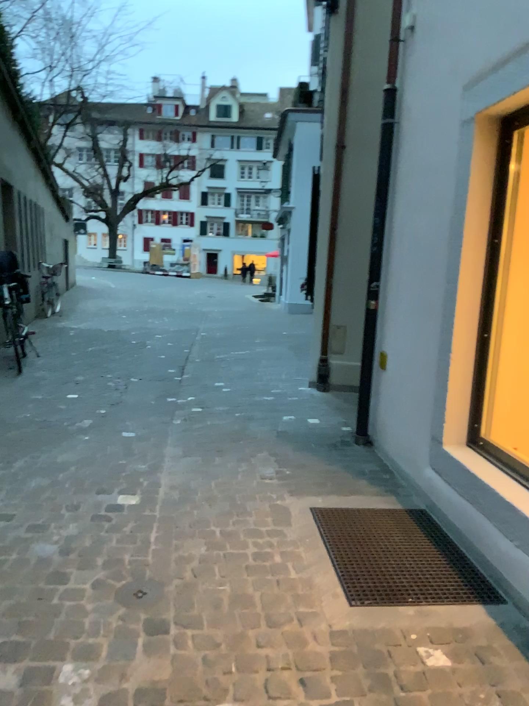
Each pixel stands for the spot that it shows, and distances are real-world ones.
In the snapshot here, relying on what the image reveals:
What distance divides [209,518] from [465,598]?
1.26m

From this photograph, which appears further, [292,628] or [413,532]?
[413,532]

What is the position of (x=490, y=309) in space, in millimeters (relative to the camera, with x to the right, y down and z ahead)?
(1154, -185, 2951)

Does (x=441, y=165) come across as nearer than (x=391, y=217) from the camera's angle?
Yes

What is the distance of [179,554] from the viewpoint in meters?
2.56

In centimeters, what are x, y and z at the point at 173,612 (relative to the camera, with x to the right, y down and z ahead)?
(-33, 98, 214)

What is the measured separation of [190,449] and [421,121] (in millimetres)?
2638

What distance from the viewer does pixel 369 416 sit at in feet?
14.3

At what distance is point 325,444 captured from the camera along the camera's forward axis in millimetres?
4277

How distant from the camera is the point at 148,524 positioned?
2.83 meters

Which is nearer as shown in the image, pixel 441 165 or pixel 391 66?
pixel 441 165

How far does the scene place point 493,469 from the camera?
105 inches

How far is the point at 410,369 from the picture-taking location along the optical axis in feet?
11.8

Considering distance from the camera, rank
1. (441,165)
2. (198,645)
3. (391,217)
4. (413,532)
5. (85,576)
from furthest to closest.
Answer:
(391,217), (441,165), (413,532), (85,576), (198,645)

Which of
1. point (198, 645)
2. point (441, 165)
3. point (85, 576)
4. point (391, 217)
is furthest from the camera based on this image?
point (391, 217)

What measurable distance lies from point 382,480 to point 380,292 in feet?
4.72

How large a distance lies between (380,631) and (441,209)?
2196 millimetres

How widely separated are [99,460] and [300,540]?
1504 millimetres

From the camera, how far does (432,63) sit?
11.2ft

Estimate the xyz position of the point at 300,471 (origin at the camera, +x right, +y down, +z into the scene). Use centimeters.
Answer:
(24, 81, 370)

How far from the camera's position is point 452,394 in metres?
3.14

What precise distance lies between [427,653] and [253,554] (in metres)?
0.87

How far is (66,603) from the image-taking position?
2127mm
